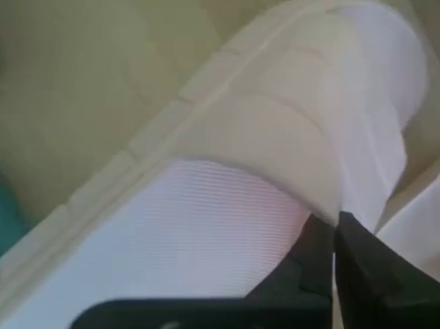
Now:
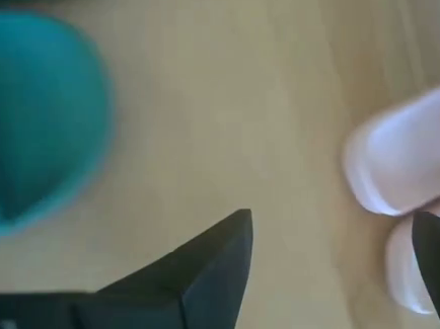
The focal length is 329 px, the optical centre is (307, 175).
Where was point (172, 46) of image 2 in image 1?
[99, 131]
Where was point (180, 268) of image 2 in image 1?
on the gripper
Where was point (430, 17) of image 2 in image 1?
hidden
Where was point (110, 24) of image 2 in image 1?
[33, 129]
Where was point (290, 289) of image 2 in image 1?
hidden
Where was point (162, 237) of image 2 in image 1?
hidden
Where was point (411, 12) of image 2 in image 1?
hidden
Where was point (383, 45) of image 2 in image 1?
hidden
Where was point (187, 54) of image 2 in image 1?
[115, 134]
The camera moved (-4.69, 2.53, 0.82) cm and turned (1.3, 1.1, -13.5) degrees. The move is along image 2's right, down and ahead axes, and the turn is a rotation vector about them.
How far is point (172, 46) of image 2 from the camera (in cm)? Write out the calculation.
Match in image 1: (99, 131)
Lens distortion: small
Corrected for the turn = (99, 131) rotated by (-1.3, -1.1, 13.5) degrees = (106, 90)
Shift in x = 106 - 172 = -66 px
Pixels from centre = 106 - 307 = -201 px
Depth = (focal length × move right - pixels from centre × move ahead) / shift = (329 × (-4.69) - (-201) × 0.82) / (-66) = (-1543.01 - (-164.82)) / (-66) = -1378.19 / (-66) = 20.9 cm
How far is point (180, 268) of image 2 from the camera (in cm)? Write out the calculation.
Match in image 1: it moves with the camera, so can't triangulate
Estimated depth ≈ 6.5 cm
